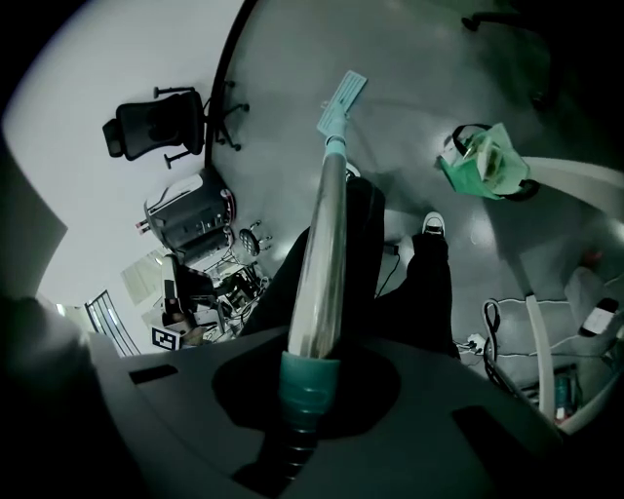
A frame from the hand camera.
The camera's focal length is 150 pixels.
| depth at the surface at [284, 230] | 1373mm. |
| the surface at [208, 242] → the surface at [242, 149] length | 1703mm. |
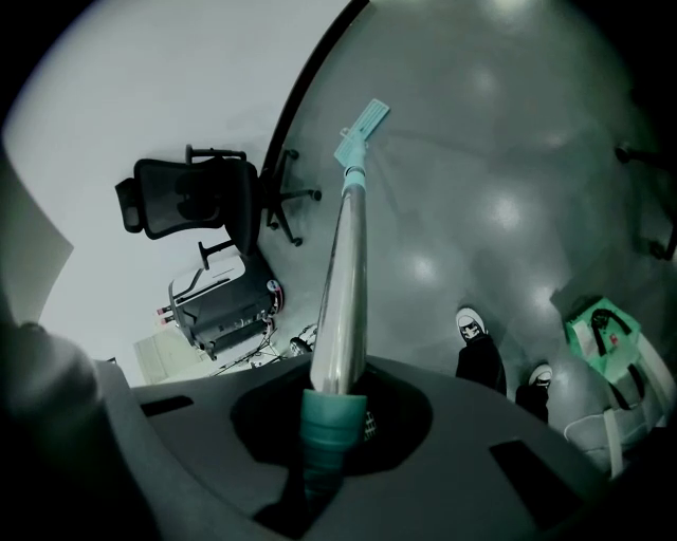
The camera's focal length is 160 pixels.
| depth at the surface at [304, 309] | 1440mm. |
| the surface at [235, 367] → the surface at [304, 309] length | 1678mm. |
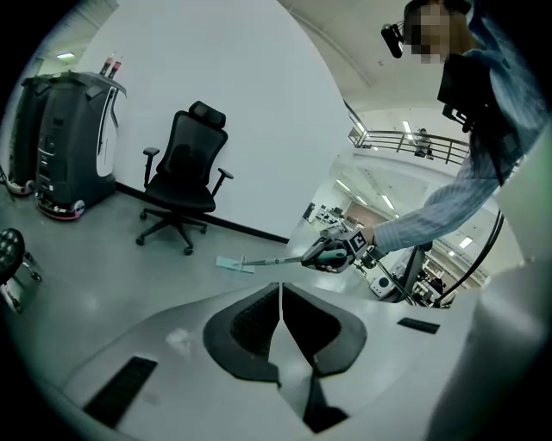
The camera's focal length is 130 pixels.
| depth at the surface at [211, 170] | 1223mm. |
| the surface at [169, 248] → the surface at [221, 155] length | 995mm. |
